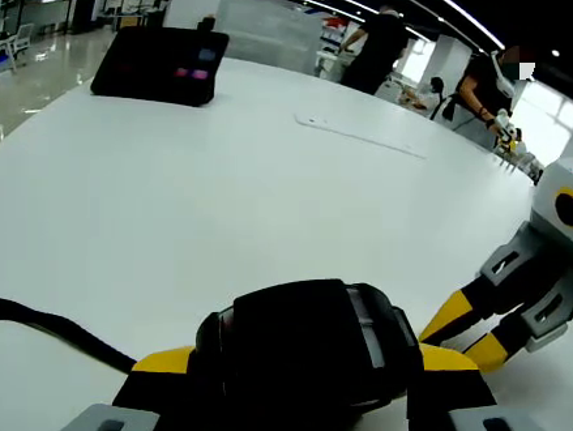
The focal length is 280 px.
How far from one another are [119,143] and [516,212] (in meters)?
0.84

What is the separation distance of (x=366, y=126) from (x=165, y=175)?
0.50m

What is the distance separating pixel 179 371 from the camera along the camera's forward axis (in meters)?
0.08

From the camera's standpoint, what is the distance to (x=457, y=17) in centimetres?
367.0

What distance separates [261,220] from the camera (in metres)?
0.24

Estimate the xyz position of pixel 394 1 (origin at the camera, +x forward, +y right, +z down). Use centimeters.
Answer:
(423.5, 215.2, -459.1)

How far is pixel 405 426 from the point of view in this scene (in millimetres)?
122

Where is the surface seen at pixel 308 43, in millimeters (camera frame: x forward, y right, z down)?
(1043, 80, -754)

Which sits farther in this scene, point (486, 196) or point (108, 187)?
point (486, 196)

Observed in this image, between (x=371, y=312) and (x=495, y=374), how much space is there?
0.20 m

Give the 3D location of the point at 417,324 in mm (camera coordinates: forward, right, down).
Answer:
(191, 103, 88)

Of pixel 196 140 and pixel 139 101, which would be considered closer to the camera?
pixel 196 140

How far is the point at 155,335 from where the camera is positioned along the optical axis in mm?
137

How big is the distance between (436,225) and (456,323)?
205mm

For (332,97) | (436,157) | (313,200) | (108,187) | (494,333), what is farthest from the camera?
(332,97)

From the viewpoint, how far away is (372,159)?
0.44 metres

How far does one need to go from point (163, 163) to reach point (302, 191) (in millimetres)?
154

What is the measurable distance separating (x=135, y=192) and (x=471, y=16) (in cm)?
601.8

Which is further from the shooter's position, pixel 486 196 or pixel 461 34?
pixel 461 34

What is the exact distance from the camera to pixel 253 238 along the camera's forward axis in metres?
0.22

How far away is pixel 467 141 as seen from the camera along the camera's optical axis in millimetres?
1173

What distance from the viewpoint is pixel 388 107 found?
982 mm

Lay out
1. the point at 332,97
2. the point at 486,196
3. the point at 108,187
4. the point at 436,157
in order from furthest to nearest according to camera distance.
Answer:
the point at 332,97
the point at 436,157
the point at 486,196
the point at 108,187
